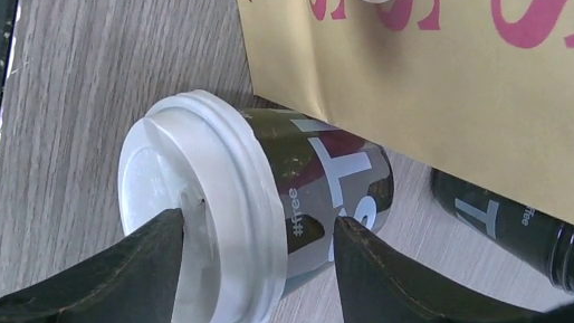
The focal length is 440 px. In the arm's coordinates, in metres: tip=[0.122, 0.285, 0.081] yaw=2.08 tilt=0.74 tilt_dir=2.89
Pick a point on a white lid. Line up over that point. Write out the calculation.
White lid: at (193, 158)
Going straight down, the gripper lands at: (256, 224)
Error right in the image ≈ -0.020 m
Error up in the image ≈ 0.026 m
Image right, in the arm's axes = (cos(yaw), sin(yaw)) = (cos(2.08), sin(2.08)) = (-0.487, 0.873)
Image up, in the arm's axes = (-sin(yaw), cos(yaw)) = (-0.873, -0.487)
Move = error right * image right + error up * image up = -0.020 * (-0.487, 0.873) + 0.026 * (-0.873, -0.487) = (-0.013, -0.030) m
New position = tip + move = (0.122, 0.285) + (-0.013, -0.030) = (0.109, 0.255) m
Length of the move = sqrt((-0.013)^2 + (-0.030)^2) = 0.033 m
Already lined up (within 0.02 m)? 0.033 >= 0.02, so no
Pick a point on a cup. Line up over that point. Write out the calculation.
Cup: at (260, 180)
Going straight down, the gripper lands at: (256, 224)
Error right in the image ≈ -0.002 m
Error up in the image ≈ 0.018 m
Image right, in the arm's axes = (cos(yaw), sin(yaw)) = (cos(2.08), sin(2.08)) = (-0.487, 0.873)
Image up, in the arm's axes = (-sin(yaw), cos(yaw)) = (-0.873, -0.487)
Move = error right * image right + error up * image up = -0.002 * (-0.487, 0.873) + 0.018 * (-0.873, -0.487) = (-0.015, -0.011) m
New position = tip + move = (0.122, 0.285) + (-0.015, -0.011) = (0.107, 0.274) m
Length of the move = sqrt((-0.015)^2 + (-0.011)^2) = 0.019 m
Already lined up (within 0.02 m)? 0.019 < 0.02, so yes
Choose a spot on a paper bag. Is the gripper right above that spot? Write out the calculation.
Paper bag: at (481, 74)
Going straight down, the gripper lands at: (256, 224)
Error right in the image ≈ 0.022 m
Error up in the image ≈ 0.056 m
Image right, in the arm's axes = (cos(yaw), sin(yaw)) = (cos(2.08), sin(2.08)) = (-0.487, 0.873)
Image up, in the arm's axes = (-sin(yaw), cos(yaw)) = (-0.873, -0.487)
Move = error right * image right + error up * image up = 0.022 * (-0.487, 0.873) + 0.056 * (-0.873, -0.487) = (-0.060, -0.008) m
New position = tip + move = (0.122, 0.285) + (-0.060, -0.008) = (0.062, 0.277) m
Length of the move = sqrt((-0.060)^2 + (-0.008)^2) = 0.061 m
Lined up (within 0.02 m)? 0.061 >= 0.02, so no
